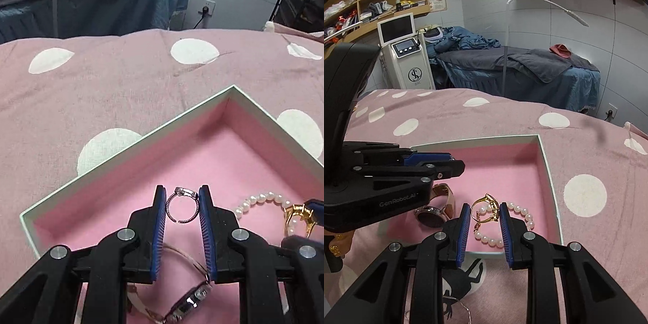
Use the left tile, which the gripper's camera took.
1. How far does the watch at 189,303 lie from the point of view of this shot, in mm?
111 millimetres
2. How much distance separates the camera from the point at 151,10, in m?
0.627 metres
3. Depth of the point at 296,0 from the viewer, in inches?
21.9 inches
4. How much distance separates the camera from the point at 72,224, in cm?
16.2 centimetres
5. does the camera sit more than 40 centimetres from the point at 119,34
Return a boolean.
true
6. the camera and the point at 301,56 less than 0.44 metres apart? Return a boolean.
true
